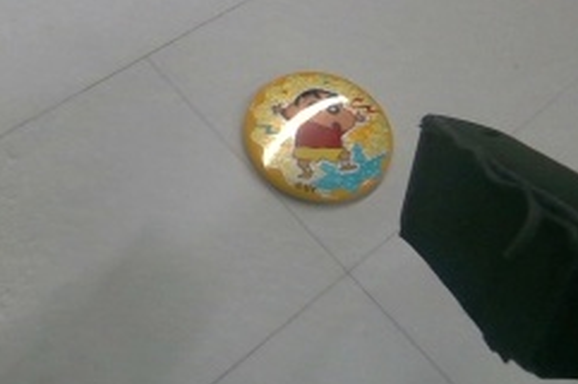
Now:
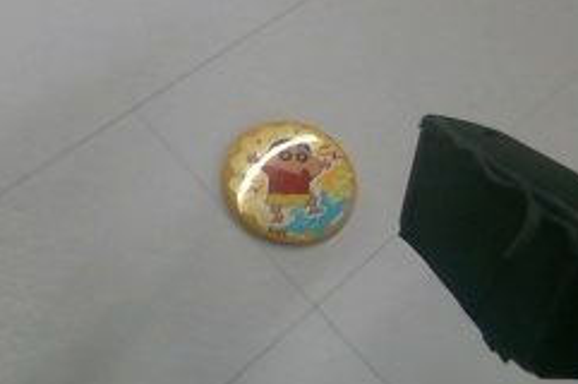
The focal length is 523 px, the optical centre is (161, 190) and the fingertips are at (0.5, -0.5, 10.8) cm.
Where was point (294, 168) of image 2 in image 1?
[324, 120]
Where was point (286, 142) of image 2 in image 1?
[315, 94]
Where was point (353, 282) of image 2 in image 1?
[390, 246]
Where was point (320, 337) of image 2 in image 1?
[352, 305]
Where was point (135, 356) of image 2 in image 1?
[144, 321]
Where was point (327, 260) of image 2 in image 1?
[360, 221]
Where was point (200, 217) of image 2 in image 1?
[217, 170]
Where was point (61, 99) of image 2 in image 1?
[65, 44]
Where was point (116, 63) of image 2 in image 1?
[127, 9]
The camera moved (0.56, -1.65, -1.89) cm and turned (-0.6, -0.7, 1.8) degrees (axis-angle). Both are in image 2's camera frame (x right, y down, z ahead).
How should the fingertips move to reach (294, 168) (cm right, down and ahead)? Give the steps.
In image 1: (324, 120)
Lens distortion: small
Without the rotation = (324, 120) rotated by (0.6, 0.7, -1.8) degrees = (329, 109)
Disparity in y = 109 - 168 = -59 px
Pixels from centre = 109 - 190 = -81 px
Depth = (focal length × move down - pixels from centre × move ahead) / disparity = (523 × (-1.65) - (-81) × (-1.89)) / (-59) = (-862.95 - 153.09) / (-59) = -1016.04 / (-59) = 17.2 cm
Right of the camera = (x - centre x) × depth / focal length = (294 - 161) × 17.2 / 523 = 4.4 cm
Down from the camera = (y - centre y) × depth / focal length = (168 - 190) × 17.2 / 523 = -0.7 cm
Offset = (right, down, depth) - fingertips = (4.4, -0.7, 17.2) - (0.5, -0.5, 10.8) = (3.9, -0.2, 6.4) cm
If I closed now, would that point be between the fingertips? no
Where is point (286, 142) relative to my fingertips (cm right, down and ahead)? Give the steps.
In image 1: (315, 94)
Lens distortion: small
Without the rotation = (315, 94) rotated by (0.6, 0.7, -1.8) degrees = (319, 83)
Disparity in y = 83 - 142 = -59 px
Pixels from centre = 83 - 190 = -107 px
Depth = (focal length × move down - pixels from centre × move ahead) / disparity = (523 × (-1.65) - (-107) × (-1.89)) / (-59) = (-862.95 - 202.23) / (-59) = -1065.18 / (-59) = 18.1 cm
Right of the camera = (x - centre x) × depth / focal length = (286 - 161) × 18.1 / 523 = 4.3 cm
Down from the camera = (y - centre y) × depth / focal length = (142 - 190) × 18.1 / 523 = -1.7 cm
Offset = (right, down, depth) - fingertips = (4.3, -1.7, 18.1) - (0.5, -0.5, 10.8) = (3.8, -1.2, 7.3) cm
If I closed now, would that point be between the fingertips? no
